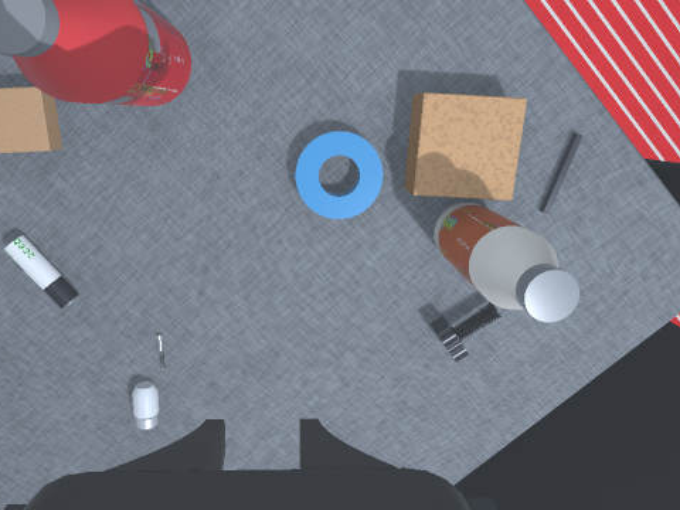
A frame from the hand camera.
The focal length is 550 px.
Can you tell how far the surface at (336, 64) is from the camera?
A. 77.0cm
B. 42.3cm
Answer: B.
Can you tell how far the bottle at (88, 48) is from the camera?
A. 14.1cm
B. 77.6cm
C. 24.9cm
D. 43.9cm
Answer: C.
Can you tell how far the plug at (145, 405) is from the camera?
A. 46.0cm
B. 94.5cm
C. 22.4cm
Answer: A.
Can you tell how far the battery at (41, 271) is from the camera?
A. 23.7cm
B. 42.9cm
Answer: B.
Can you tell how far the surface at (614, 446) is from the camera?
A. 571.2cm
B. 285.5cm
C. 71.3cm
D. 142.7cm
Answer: C.
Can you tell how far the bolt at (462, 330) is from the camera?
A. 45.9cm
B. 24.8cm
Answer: A.
